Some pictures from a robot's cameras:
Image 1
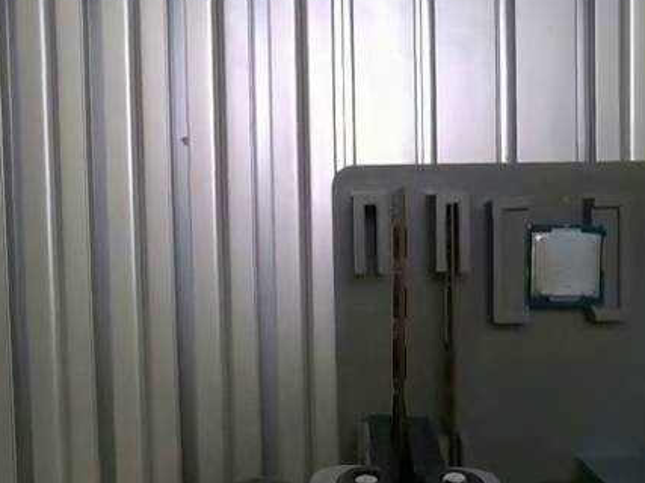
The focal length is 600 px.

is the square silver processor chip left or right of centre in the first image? right
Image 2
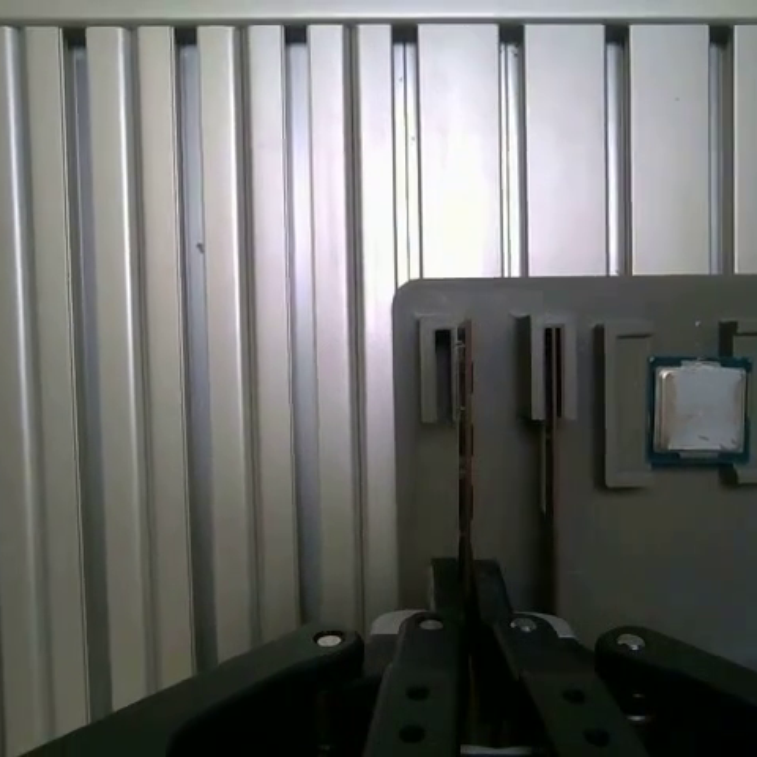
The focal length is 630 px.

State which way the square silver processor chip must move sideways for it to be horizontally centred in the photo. left
